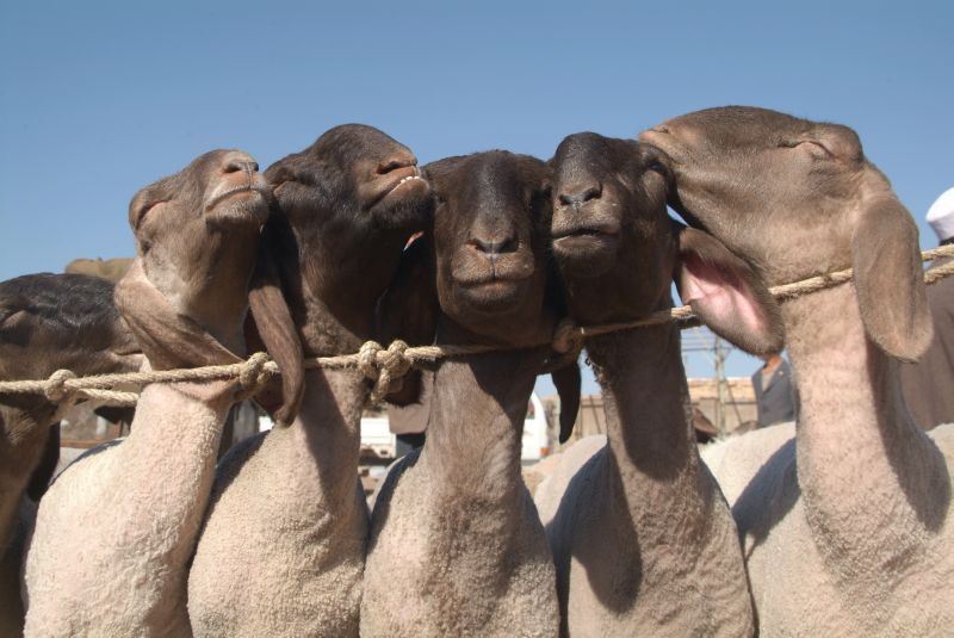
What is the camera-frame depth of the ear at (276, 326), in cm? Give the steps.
Edges: (266, 226), (285, 426)
True size across the line of sight ≈ 23.7 cm
Size in the image = √((285 − 266)² + (426 − 226)²) = 201 px
Focal length ≈ 1030 px
Depth = focal length × true size ÷ size in the image = 1030 × 23.7 ÷ 201 = 121.4 cm
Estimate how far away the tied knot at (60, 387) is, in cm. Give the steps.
Edges: (44, 394), (76, 394)
True size across the line of sight ≈ 3.8 cm
Size in the image = 76 − 44 = 32 px
Depth = focal length × true size ÷ size in the image = 1030 × 3.8 ÷ 32 = 122.3 cm
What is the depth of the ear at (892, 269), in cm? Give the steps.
Edges: (876, 197), (902, 361)
True size across the line of sight ≈ 18.6 cm
Size in the image = √((902 − 876)² + (361 − 197)²) = 166 px
Depth = focal length × true size ÷ size in the image = 1030 × 18.6 ÷ 166 = 115.4 cm
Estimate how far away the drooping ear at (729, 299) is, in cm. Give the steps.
Edges: (676, 240), (784, 347)
True size across the line of sight ≈ 17.6 cm
Size in the image = √((784 − 676)² + (347 − 240)²) = 152 px
Depth = focal length × true size ÷ size in the image = 1030 × 17.6 ÷ 152 = 119.3 cm
